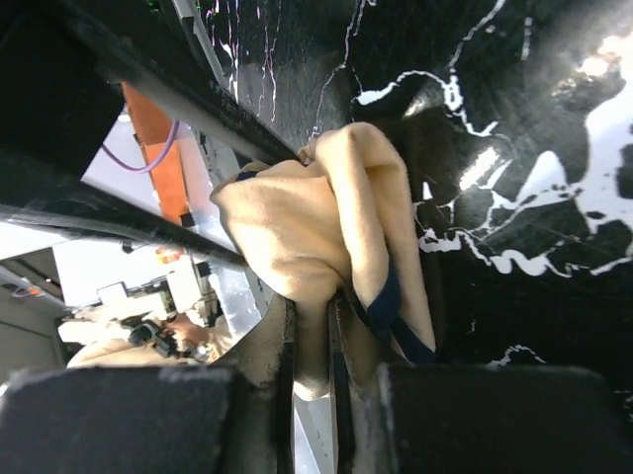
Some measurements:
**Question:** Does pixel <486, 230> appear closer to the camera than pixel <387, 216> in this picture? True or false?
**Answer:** true

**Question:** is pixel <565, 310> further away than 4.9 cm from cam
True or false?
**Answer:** true

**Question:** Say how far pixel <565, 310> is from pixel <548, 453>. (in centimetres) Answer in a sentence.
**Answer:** The vector from pixel <565, 310> to pixel <548, 453> has a length of 5.2 cm.

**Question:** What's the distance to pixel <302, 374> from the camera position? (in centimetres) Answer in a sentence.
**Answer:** The camera's distance to pixel <302, 374> comes out to 12.8 cm.

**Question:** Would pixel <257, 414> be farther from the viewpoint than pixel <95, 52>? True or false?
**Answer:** false

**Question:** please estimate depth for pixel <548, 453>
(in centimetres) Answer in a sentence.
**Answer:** Pixel <548, 453> appears at a camera distance of 3.0 cm.

